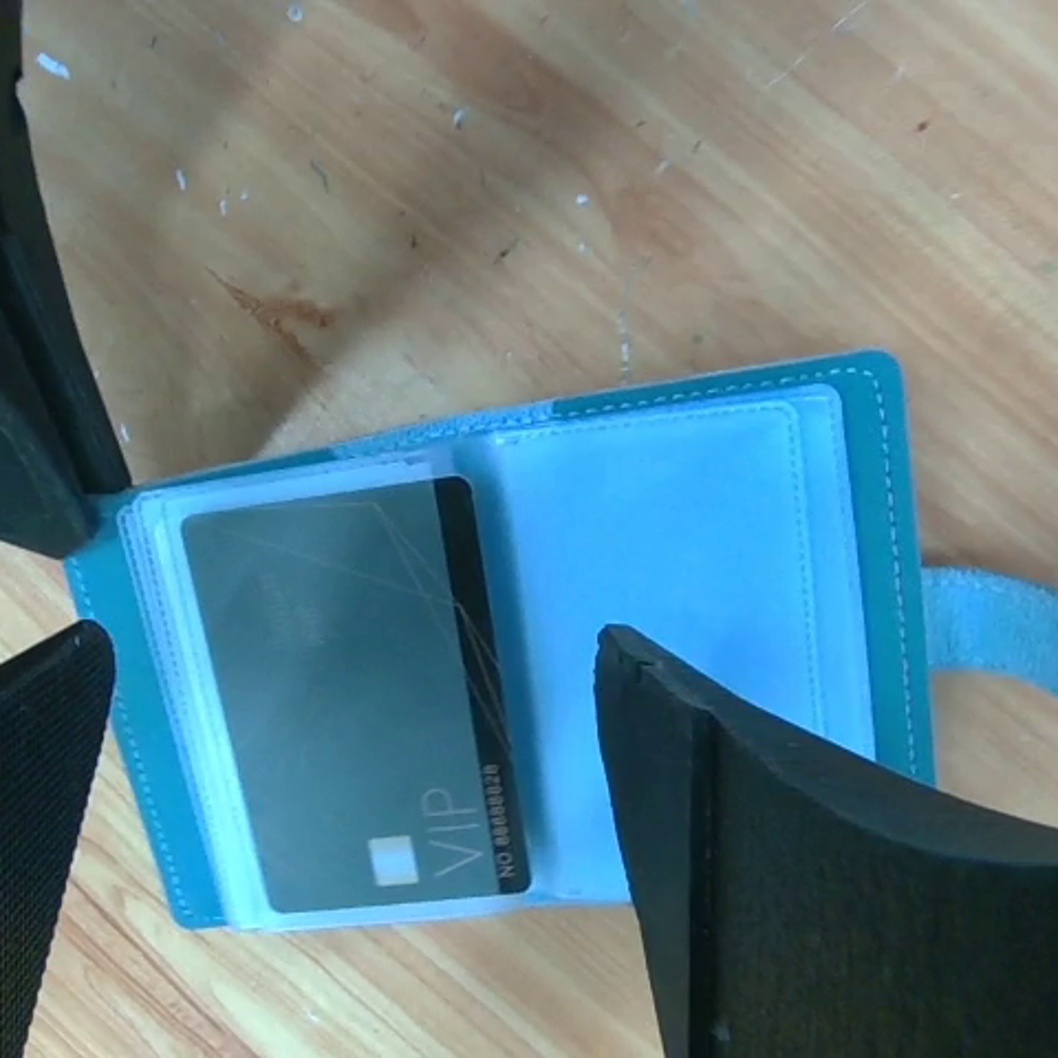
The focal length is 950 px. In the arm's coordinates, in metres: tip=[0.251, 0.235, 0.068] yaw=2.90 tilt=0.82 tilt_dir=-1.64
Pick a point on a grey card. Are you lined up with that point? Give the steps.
Grey card: at (347, 706)
Going straight down, the gripper lands at: (385, 621)
Gap right in the image ~ -0.008 m
Gap up in the image ~ -0.016 m
Image right, in the arm's axes = (cos(yaw), sin(yaw)) = (cos(2.90), sin(2.90)) = (-0.971, 0.239)
Image up, in the arm's axes = (-sin(yaw), cos(yaw)) = (-0.239, -0.971)
Move = gap right * image right + gap up * image up = -0.008 * (-0.971, 0.239) + (-0.016) * (-0.239, -0.971) = (0.012, 0.014) m
Target = tip + move = (0.251, 0.235) + (0.012, 0.014) = (0.263, 0.249) m
Distance to move = sqrt(0.012**2 + 0.014**2) = 0.018 m
Lined up (within 0.02 m)? 0.018 < 0.02, so yes
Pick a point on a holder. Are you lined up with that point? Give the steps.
Holder: at (666, 532)
Going straight down, the gripper lands at: (385, 621)
Gap right in the image ~ 0.051 m
Gap up in the image ~ 0.017 m
Image right, in the arm's axes = (cos(yaw), sin(yaw)) = (cos(2.90), sin(2.90)) = (-0.971, 0.239)
Image up, in the arm's axes = (-sin(yaw), cos(yaw)) = (-0.239, -0.971)
Move = gap right * image right + gap up * image up = 0.051 * (-0.971, 0.239) + 0.017 * (-0.239, -0.971) = (-0.054, -0.004) m
Target = tip + move = (0.251, 0.235) + (-0.054, -0.004) = (0.197, 0.231) m
Distance to move = sqrt((-0.054)**2 + (-0.004)**2) = 0.054 m
Lined up (within 0.02 m)? 0.054 >= 0.02, so no
